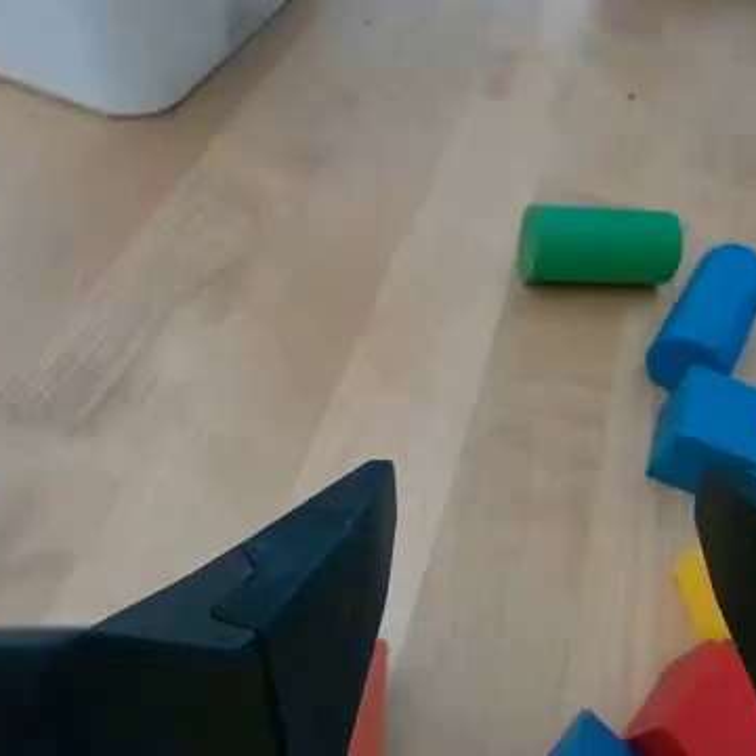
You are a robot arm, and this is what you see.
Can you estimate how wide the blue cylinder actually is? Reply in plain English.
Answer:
The span of the blue cylinder from edge to edge is 1.1 in.
